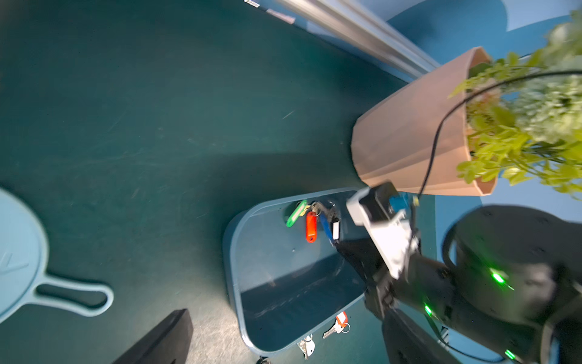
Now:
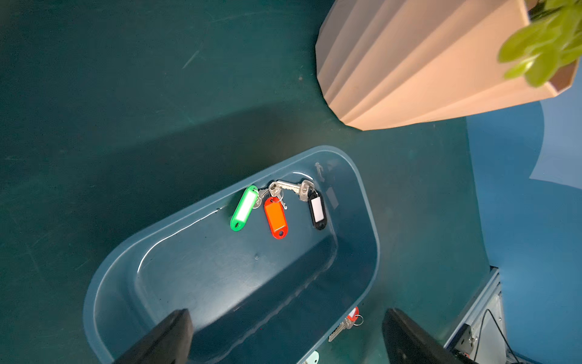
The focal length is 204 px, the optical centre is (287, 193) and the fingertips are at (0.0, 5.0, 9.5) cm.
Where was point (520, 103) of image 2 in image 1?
[465, 194]
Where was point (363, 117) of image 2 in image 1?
[376, 178]
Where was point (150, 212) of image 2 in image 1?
[244, 196]
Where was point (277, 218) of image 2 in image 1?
[311, 227]
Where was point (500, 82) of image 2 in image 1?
[456, 180]
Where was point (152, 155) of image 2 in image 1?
[254, 162]
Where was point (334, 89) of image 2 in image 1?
[361, 157]
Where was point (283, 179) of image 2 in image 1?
[321, 202]
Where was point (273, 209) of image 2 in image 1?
[311, 220]
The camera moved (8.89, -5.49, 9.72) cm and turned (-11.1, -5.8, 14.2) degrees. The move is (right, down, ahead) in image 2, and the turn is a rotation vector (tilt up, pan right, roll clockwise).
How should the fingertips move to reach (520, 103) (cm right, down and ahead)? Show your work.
Match in image 1: (465, 194)
Lens distortion: small
Corrected for the turn = (465, 194) rotated by (11.1, 5.8, -14.2) degrees = (502, 99)
Parallax in x = 502 - 520 = -18 px
Pixels from centre = 502 - 287 = 215 px
Depth = (focal length * move right - pixels from centre * move ahead) / parallax = (204 * 8.89 - 215 * 9.72) / (-18) = (1813.56 - 2089.8) / (-18) = -276.24 / (-18) = 15.3 cm
Right of the camera: about 17.5 cm
Down from the camera: about -6.4 cm
Offset = (right, down, depth) - fingertips = (17.5, -6.4, 15.3) - (0.0, 5.0, 9.5) = (17.5, -11.4, 5.8) cm
Between the fingers? no
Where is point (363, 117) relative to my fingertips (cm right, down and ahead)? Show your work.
Match in image 1: (376, 178)
Lens distortion: small
Corrected for the turn = (376, 178) rotated by (11.1, 5.8, -14.2) degrees = (394, 109)
Parallax in x = 394 - 363 = 31 px
Pixels from centre = 394 - 287 = 107 px
Depth = (focal length * move right - pixels from centre * move ahead) / parallax = (204 * 8.89 - 107 * 9.72) / 31 = (1813.56 - 1040.04) / 31 = 773.52 / 31 = 25.0 cm
Right of the camera: about 9.4 cm
Down from the camera: about -8.8 cm
Offset = (right, down, depth) - fingertips = (9.4, -8.8, 25.0) - (0.0, 5.0, 9.5) = (9.4, -13.8, 15.5) cm
Between the fingers? no
